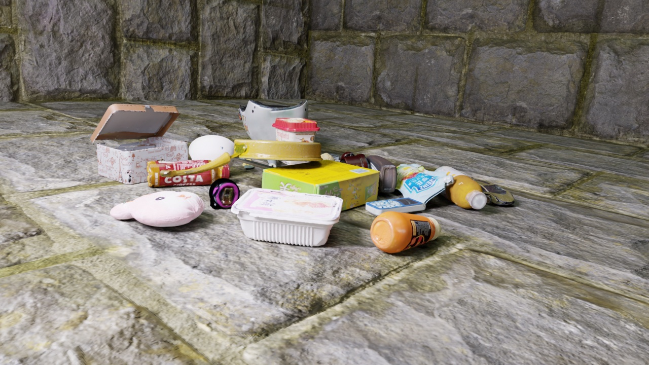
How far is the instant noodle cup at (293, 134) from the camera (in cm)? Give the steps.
Endpoints: (295, 117), (295, 164)
Real span ≈ 13.6 cm
Apparent span = 164 - 117 = 47 px
Focal length ≈ 470 px
Depth = focal length × real span / apparent span = 470 × 13.6 / 47 = 136.0 cm
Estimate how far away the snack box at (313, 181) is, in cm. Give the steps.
Endpoints: (262, 170), (377, 194)
Real span ≈ 24.9 cm
Apparent span = √((377 - 262)² + (194 - 170)²) = 117 px
Depth = focal length × real span / apparent span = 470 × 24.9 / 117 = 100.0 cm
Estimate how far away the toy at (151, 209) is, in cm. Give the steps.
Endpoints: (111, 209), (204, 209)
Real span ≈ 16.1 cm
Apparent span = 204 - 111 = 93 px
Depth = focal length × real span / apparent span = 470 × 16.1 / 93 = 81.4 cm
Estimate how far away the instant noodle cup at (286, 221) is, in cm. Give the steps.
Endpoints: (230, 209), (337, 221)
Real span ≈ 18.2 cm
Apparent span = √((337 - 230)² + (221 - 209)²) = 108 px
Depth = focal length × real span / apparent span = 470 × 18.2 / 108 = 79.2 cm
